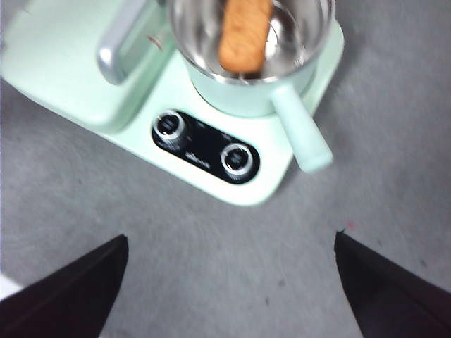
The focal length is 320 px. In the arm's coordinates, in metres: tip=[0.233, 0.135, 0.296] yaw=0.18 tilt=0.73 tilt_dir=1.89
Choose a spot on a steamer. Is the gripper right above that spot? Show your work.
Steamer: pixel (243, 97)
Spot straight below the gripper: (258, 272)
Error right in the picture ≈ -0.007 m
Error up in the picture ≈ 0.158 m
Picture right, in the arm's axes = (cos(yaw), sin(yaw)) = (cos(0.18), sin(0.18)) = (0.984, 0.179)
Picture up, in the arm's axes = (-sin(yaw), cos(yaw)) = (-0.179, 0.984)
Move = error right * picture right + error up * picture up = -0.007 * (0.984, 0.179) + 0.158 * (-0.179, 0.984) = (-0.035, 0.154) m
Goal = tip + move = (0.233, 0.135) + (-0.035, 0.154) = (0.198, 0.289) m
Distance to move = sqrt((-0.035)^2 + 0.154^2) = 0.158 m
Lined up (within 0.02 m)? 0.158 >= 0.02, so no
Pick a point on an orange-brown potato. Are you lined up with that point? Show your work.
Orange-brown potato: pixel (245, 33)
Spot straight below the gripper: (258, 272)
Error right in the picture ≈ -0.002 m
Error up in the picture ≈ 0.207 m
Picture right, in the arm's axes = (cos(yaw), sin(yaw)) = (cos(0.18), sin(0.18)) = (0.984, 0.179)
Picture up, in the arm's axes = (-sin(yaw), cos(yaw)) = (-0.179, 0.984)
Move = error right * picture right + error up * picture up = -0.002 * (0.984, 0.179) + 0.207 * (-0.179, 0.984) = (-0.039, 0.203) m
Goal = tip + move = (0.233, 0.135) + (-0.039, 0.203) = (0.194, 0.338) m
Distance to move = sqrt((-0.039)^2 + 0.203^2) = 0.207 m
Lined up (within 0.02 m)? 0.207 >= 0.02, so no
